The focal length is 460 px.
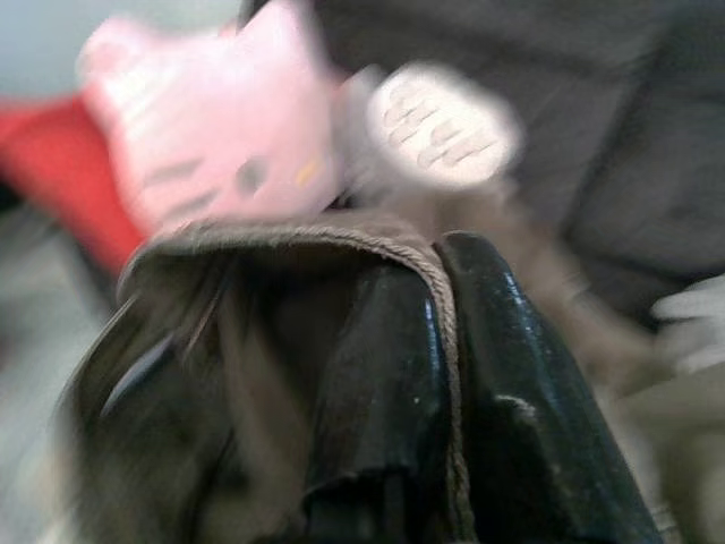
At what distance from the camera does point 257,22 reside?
2.343ft

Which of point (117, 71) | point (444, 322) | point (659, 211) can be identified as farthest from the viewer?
point (659, 211)

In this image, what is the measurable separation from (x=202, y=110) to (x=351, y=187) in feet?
0.911

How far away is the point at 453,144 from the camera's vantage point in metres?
0.699

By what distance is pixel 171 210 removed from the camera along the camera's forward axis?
2.002ft

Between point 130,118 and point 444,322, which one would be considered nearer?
point 444,322

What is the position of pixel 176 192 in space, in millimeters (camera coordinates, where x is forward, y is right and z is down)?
(606, -246, -105)

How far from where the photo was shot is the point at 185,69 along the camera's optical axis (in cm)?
60.9

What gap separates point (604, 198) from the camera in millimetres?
863

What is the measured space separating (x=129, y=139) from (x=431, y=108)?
1.421 ft

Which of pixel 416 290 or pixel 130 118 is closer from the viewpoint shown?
pixel 416 290

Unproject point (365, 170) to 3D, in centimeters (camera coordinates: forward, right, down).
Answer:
(75.5, 0.6, -16.5)

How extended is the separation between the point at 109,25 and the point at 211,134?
181 mm

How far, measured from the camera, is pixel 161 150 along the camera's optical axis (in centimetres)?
59.5

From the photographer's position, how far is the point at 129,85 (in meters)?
0.584

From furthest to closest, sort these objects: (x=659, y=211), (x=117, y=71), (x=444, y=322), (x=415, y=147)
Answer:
(x=659, y=211)
(x=415, y=147)
(x=117, y=71)
(x=444, y=322)

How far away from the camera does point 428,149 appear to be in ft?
2.312

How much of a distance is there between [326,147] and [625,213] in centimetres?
57.0

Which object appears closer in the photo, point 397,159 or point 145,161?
point 145,161

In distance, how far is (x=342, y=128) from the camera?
0.762 m

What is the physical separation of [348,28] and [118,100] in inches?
20.41

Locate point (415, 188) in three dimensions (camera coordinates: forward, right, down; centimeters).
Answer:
(72.0, 8.4, -12.9)
